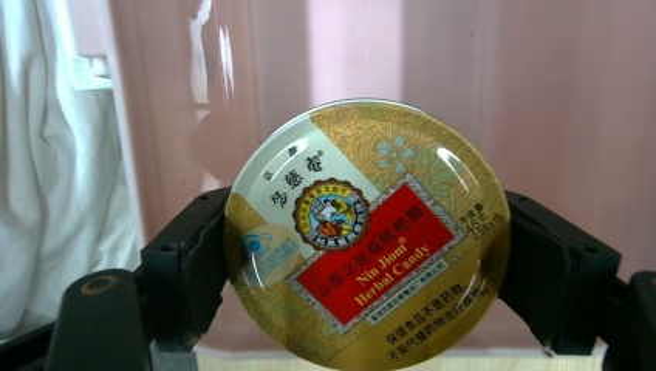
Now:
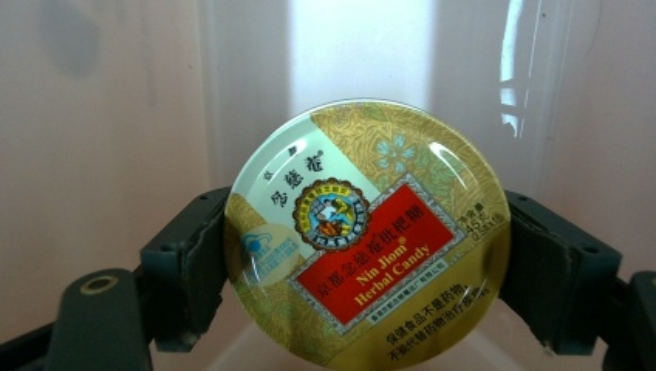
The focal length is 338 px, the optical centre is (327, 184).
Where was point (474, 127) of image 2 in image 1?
[433, 108]
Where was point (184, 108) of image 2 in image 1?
[240, 104]
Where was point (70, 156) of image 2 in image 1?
[160, 140]
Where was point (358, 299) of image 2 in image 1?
moved
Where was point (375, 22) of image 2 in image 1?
[365, 43]
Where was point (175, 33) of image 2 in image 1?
[234, 54]
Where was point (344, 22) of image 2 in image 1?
[345, 43]
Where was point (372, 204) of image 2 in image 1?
moved
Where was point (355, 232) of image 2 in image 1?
moved
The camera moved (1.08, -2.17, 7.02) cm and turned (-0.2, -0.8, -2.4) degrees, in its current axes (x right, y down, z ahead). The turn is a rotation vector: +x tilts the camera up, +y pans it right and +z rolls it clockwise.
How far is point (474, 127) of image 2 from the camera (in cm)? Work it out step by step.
Same point in image 1: (433, 108)
Lens distortion: small
With the camera's turn undone = (433, 108) rotated by (0.2, 0.8, 2.4) degrees = (441, 111)
Shift in x = 441 − 474 = -33 px
Pixels from centre = 441 − 327 = 114 px
Depth = (focal length × move right − pixels from centre × move ahead) ÷ shift = (338 × 1.08 − 114 × 7.02) ÷ (-33) = (365.04 − 800.28) ÷ (-33) = -435.24 ÷ (-33) = 13.2 cm
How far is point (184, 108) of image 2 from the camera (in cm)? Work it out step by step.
Same point in image 1: (240, 104)
Lens distortion: small
With the camera's turn undone = (240, 104) rotated by (0.2, 0.8, 2.4) degrees = (248, 100)
Shift in x = 248 − 184 = 64 px
Pixels from centre = 248 − 327 = -79 px
Depth = (focal length × move right − pixels from centre × move ahead) ÷ shift = (338 × 1.08 − (-79) × 7.02) ÷ 64 = (365.04 − (-554.58)) ÷ 64 = 919.62 ÷ 64 = 14.4 cm
